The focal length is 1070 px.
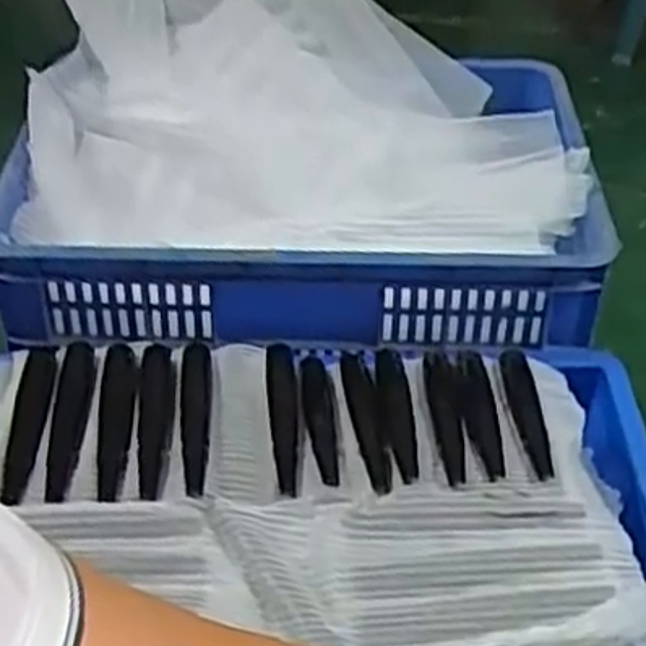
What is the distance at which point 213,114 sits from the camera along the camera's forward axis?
121.0 centimetres

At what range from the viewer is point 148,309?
994 mm

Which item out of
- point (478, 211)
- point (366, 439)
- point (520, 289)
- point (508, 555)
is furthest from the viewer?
point (478, 211)

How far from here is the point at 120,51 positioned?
3.849ft

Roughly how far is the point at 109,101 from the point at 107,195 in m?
0.190

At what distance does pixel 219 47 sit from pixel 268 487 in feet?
1.881

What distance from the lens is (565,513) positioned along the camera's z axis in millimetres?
804

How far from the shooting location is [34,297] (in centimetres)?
99.4

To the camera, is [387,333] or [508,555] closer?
[508,555]

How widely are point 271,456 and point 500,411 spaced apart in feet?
0.643

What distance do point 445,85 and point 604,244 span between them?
0.312 m

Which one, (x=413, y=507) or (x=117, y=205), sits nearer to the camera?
(x=413, y=507)

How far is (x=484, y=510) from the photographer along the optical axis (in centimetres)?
80.5

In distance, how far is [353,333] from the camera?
1.025 m

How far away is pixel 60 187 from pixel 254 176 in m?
0.265

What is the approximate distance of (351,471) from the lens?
0.837 metres

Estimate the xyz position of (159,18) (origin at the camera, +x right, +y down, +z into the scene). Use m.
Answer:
(-0.182, -0.340, 1.200)

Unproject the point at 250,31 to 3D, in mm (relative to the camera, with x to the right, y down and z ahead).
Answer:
(-79, -317, 1169)

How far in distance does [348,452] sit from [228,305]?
220mm

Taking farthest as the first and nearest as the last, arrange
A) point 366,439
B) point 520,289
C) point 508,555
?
point 520,289, point 366,439, point 508,555

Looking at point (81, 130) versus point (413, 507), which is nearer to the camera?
point (413, 507)

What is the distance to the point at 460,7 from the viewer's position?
2.814m

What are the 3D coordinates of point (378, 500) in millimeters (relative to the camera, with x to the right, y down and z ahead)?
(42, 134, 808)
